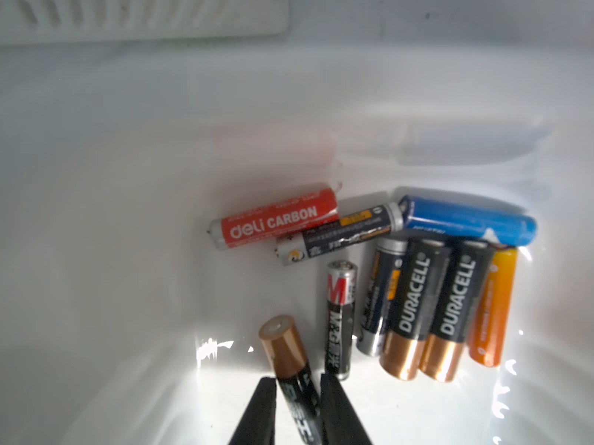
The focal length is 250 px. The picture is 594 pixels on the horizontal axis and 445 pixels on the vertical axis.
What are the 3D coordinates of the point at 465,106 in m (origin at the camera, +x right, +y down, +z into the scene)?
(0.053, -0.034, 0.080)

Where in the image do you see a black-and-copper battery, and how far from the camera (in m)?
(284,347), 0.087 m

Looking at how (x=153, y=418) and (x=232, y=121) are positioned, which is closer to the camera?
(x=232, y=121)

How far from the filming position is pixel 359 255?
0.296 ft

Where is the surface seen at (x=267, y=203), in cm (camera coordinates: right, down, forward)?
(-1.0, -0.6, 8.6)

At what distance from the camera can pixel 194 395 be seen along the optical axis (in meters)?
0.098

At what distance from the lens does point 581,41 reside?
0.077 metres

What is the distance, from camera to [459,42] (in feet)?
0.253

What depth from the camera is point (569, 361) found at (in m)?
0.097

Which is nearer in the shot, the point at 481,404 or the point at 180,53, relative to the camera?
the point at 180,53

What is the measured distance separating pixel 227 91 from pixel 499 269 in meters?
0.106

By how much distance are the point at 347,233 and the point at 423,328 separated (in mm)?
42

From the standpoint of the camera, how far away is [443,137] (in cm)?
8.2

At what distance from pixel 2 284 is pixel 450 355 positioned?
0.554 ft

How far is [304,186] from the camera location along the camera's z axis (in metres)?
0.085

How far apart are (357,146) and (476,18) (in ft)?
0.155

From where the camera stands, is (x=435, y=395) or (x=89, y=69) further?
(x=435, y=395)

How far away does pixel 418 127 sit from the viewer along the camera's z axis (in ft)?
0.267
